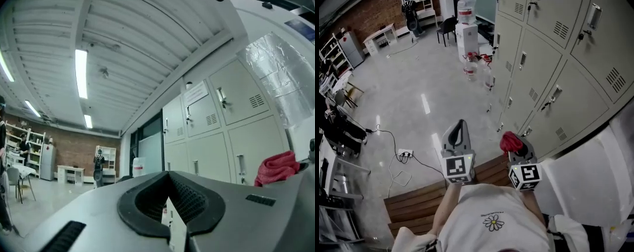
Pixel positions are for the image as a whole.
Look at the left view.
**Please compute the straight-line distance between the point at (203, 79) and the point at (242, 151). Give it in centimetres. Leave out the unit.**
59.6

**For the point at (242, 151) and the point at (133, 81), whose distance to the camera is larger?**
point at (133, 81)

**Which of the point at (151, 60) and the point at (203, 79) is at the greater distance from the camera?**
point at (151, 60)

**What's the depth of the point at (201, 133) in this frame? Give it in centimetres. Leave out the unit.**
56.0

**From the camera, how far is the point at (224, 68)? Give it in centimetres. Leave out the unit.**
46.9

